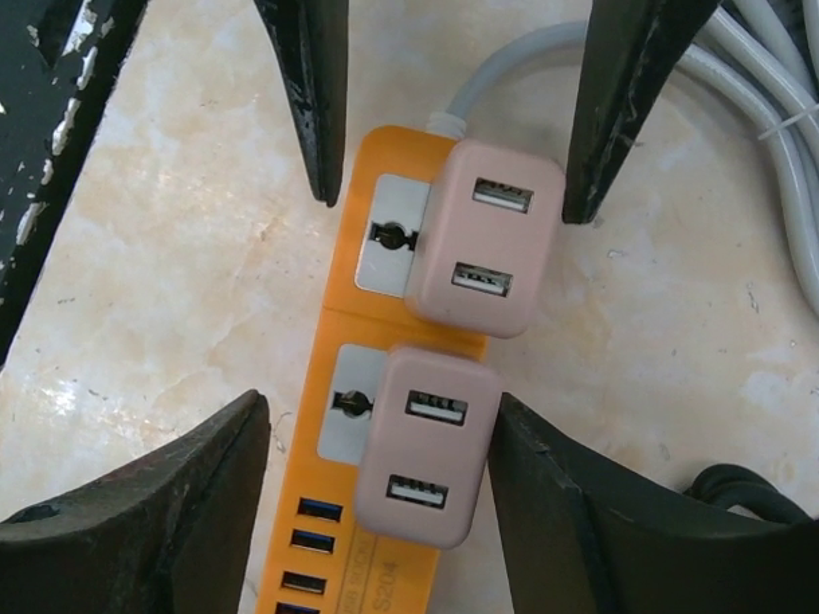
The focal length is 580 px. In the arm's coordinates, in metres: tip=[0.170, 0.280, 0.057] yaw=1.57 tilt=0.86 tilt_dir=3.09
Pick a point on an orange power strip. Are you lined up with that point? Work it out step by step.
Orange power strip: at (349, 578)
Going straight down, the gripper lands at: (379, 403)
Gap right in the picture ≈ -0.008 m
Gap up in the picture ≈ -0.052 m
Picture right, in the arm's axes = (cos(yaw), sin(yaw)) = (cos(1.57), sin(1.57)) = (0.001, 1.000)
Picture up, in the arm's axes = (-sin(yaw), cos(yaw)) = (-1.000, 0.001)
Move = gap right × picture right + gap up × picture up = -0.008 × (0.001, 1.000) + (-0.052) × (-1.000, 0.001) = (0.052, -0.008) m
Goal = tip + move = (0.170, 0.280) + (0.052, -0.008) = (0.222, 0.272) m
Distance to move = √(0.052² + (-0.008)²) = 0.053 m
Lined up (within 0.02 m)? 0.053 ≥ 0.02, so no
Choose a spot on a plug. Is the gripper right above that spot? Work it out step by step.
Plug: at (484, 242)
Going straight down, the gripper lands at: (379, 403)
Gap right in the picture ≈ 0.020 m
Gap up in the picture ≈ 0.038 m
Picture right, in the arm's axes = (cos(yaw), sin(yaw)) = (cos(1.57), sin(1.57)) = (0.001, 1.000)
Picture up, in the arm's axes = (-sin(yaw), cos(yaw)) = (-1.000, 0.001)
Move = gap right × picture right + gap up × picture up = 0.020 × (0.001, 1.000) + 0.038 × (-1.000, 0.001) = (-0.038, 0.020) m
Goal = tip + move = (0.170, 0.280) + (-0.038, 0.020) = (0.132, 0.300) m
Distance to move = √((-0.038)² + 0.020²) = 0.043 m
Lined up (within 0.02 m)? 0.043 ≥ 0.02, so no
